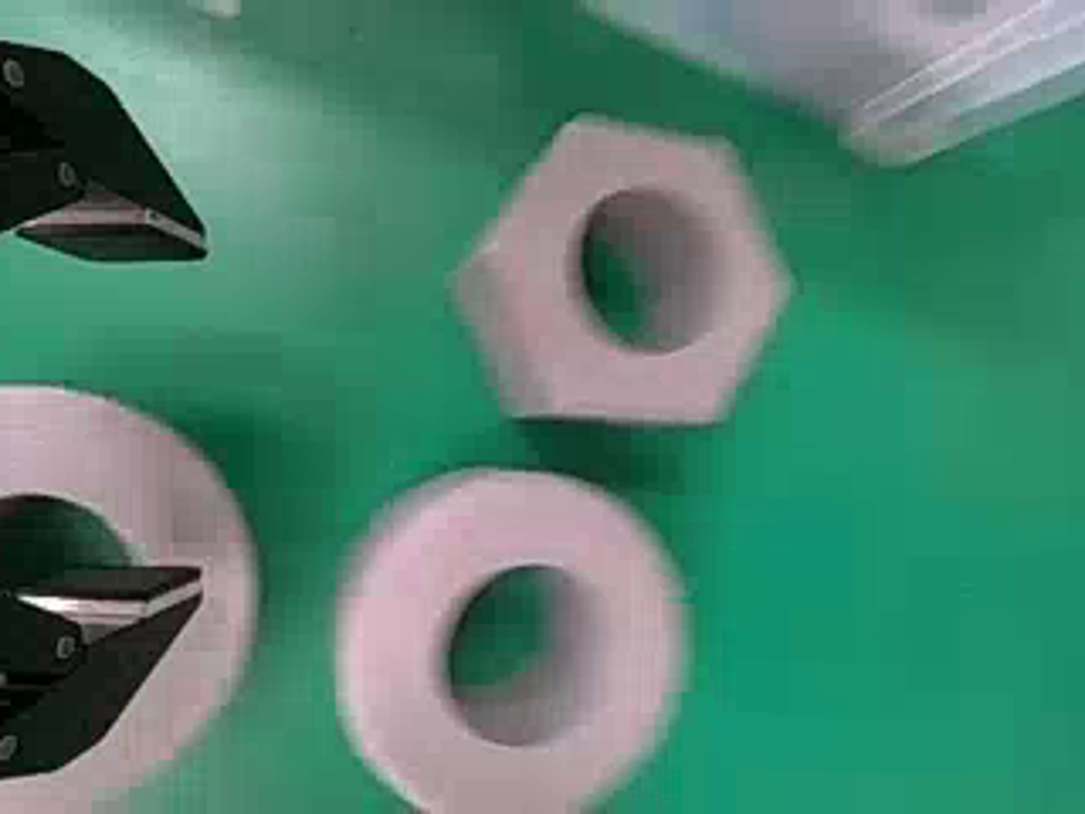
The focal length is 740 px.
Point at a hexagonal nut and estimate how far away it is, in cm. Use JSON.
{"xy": [523, 340], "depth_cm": 20.8}
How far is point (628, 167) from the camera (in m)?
0.216
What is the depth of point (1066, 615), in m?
0.327
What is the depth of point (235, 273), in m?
0.233
